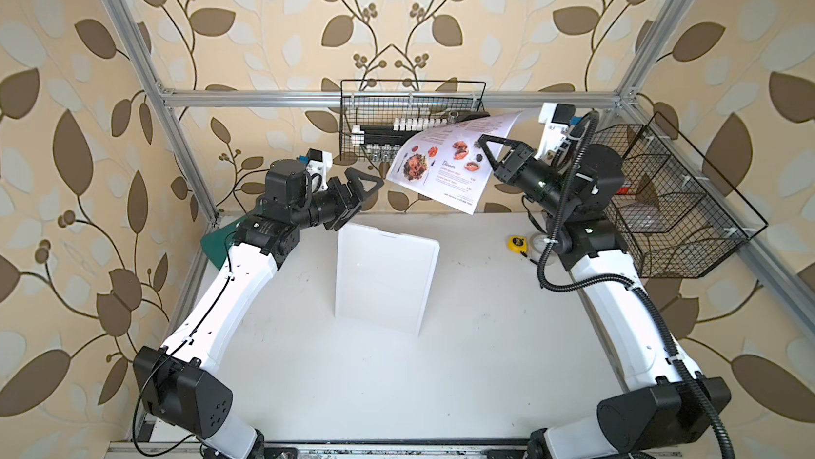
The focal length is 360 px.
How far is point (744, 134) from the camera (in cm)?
64.4
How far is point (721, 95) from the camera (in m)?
0.687
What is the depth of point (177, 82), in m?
0.926
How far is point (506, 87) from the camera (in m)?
0.922
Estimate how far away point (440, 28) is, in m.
0.822
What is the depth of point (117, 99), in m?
0.817
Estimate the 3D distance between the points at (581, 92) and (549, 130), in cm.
49.7
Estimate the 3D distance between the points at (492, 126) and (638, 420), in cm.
48.5
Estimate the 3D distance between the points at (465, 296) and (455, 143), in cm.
54.2
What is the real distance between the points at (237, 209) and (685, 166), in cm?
120.2
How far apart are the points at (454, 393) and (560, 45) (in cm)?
86.1
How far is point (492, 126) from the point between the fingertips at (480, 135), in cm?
2.7
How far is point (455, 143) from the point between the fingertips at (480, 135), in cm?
5.0
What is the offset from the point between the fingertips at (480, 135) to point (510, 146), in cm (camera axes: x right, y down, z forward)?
3.8, 3.0, -4.1
